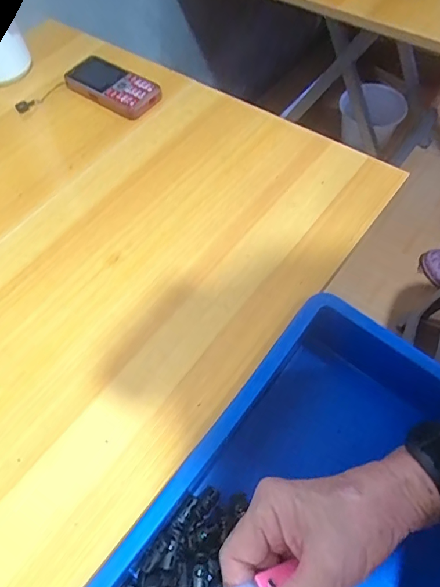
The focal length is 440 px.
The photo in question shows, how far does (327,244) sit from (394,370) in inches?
5.29

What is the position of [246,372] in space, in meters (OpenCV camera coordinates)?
(0.022, 0.067, 0.371)

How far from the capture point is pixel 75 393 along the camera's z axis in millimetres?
370

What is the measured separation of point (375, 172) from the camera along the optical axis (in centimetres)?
47.5

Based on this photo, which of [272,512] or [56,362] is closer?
[272,512]

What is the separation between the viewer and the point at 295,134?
1.708 ft

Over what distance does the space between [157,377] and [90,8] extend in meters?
0.759

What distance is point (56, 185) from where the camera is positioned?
0.500 m

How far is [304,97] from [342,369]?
1002 mm

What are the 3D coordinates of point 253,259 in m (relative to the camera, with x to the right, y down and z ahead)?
(0.033, -0.033, 0.433)

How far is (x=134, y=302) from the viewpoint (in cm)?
41.4

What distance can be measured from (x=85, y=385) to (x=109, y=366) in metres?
0.025

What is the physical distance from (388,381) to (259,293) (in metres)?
0.145

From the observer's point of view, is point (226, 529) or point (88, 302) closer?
point (226, 529)

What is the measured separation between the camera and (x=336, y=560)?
25.2 cm

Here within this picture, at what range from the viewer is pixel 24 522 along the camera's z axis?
1.070 feet

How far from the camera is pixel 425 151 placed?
117.7 centimetres

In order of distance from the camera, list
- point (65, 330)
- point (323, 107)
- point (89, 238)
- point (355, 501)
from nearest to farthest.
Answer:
point (355, 501), point (65, 330), point (89, 238), point (323, 107)

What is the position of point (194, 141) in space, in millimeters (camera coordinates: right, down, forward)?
(-30, -180, 524)

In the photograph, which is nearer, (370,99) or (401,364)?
(401,364)

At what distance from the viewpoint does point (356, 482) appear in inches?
11.34

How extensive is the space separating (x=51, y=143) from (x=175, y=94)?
0.166 m

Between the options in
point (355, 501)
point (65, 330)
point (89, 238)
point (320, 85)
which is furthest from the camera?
point (320, 85)
